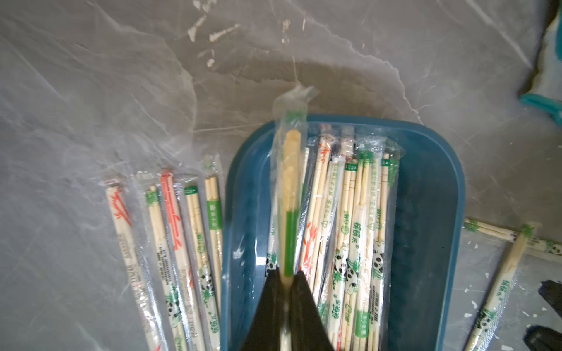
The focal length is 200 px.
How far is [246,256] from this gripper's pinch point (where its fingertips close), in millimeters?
80

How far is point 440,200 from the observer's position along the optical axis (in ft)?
0.49

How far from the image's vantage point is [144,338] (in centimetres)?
20.1

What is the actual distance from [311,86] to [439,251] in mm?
164

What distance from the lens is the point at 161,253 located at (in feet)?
0.63

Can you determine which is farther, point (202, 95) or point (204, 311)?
point (204, 311)

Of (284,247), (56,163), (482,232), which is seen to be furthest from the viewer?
(482,232)

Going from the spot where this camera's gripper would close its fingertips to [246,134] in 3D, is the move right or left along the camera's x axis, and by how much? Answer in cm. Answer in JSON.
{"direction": "left", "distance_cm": 3.3}

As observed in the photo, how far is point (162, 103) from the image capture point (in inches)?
6.93

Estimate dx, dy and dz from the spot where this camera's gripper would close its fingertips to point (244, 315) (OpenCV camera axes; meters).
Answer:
(-0.031, 0.063, 0.068)

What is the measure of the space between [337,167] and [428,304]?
12.4 centimetres

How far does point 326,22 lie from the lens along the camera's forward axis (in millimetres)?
179

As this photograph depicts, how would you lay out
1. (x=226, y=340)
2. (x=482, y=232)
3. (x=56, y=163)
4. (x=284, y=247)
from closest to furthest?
(x=284, y=247)
(x=226, y=340)
(x=56, y=163)
(x=482, y=232)

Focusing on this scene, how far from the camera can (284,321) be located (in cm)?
7.7

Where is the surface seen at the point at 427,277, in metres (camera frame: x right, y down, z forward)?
(0.116, 0.080, 0.157)

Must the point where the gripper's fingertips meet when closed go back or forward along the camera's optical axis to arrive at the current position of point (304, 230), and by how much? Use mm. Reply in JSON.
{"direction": "forward", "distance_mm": 95}

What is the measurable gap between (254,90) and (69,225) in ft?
0.69

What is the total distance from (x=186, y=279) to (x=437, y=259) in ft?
0.73

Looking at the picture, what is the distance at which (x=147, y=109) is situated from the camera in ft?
0.58

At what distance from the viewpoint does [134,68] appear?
171mm

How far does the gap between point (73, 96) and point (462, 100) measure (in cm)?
36.2

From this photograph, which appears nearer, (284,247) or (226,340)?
(284,247)

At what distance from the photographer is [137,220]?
187 millimetres

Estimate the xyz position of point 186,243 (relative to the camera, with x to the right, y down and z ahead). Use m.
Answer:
(-0.094, 0.067, 0.194)

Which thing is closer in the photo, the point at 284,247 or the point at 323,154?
the point at 284,247

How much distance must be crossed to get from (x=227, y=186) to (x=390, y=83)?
0.579 feet

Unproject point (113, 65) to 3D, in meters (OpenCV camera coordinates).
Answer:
(-0.146, -0.086, 0.170)
